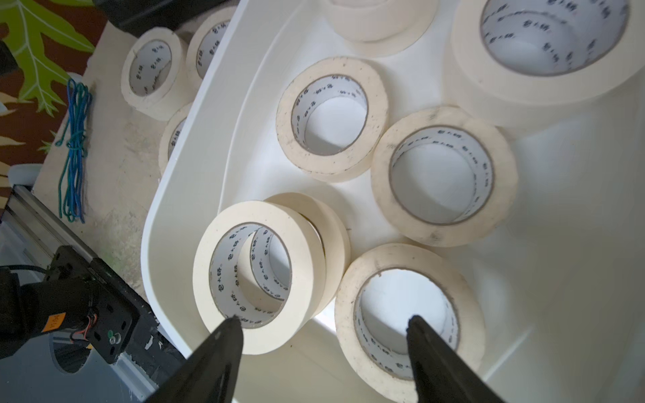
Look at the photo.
Which way, and how far, should the hand shift sideways to be centered on the art tape roll @ <346, 77>? right by 2.3 cm
What's the distance between the gripper's fingertips and the cream masking-tape roll @ <442, 126>? ~18.1 cm
Would a 40 cm advance of the TCP along its approach vector fall short of the art tape roll @ <346, 77>? no
Which way in the onboard image, up or down, gets the tool pointing at the art tape roll @ <346, 77>? up
